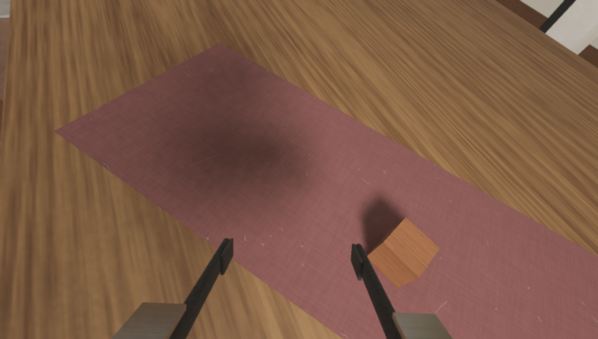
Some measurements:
Give me the range from the camera to the block located at <403, 253>.
=> Around 8 in.
how far away is the point at <183, 183> from the camera in this shot
=> Around 9 in.
Which object lies further away from the lens, the point at <386, 121> or the point at <302, 3>?
=> The point at <302, 3>.
Relative to the camera, is the point at <505, 106> nearer than the point at <339, 242>?
=> No.
Let me know how far beyond the point at <186, 206> the point at <216, 12> sits along the viewing direction.
=> Around 7 in.
distance from the block located at <403, 253> to the point at <183, 183>?
=> Around 7 in.
Say how far the point at <339, 242> is from the point at <302, 3>.
=> Around 16 in.
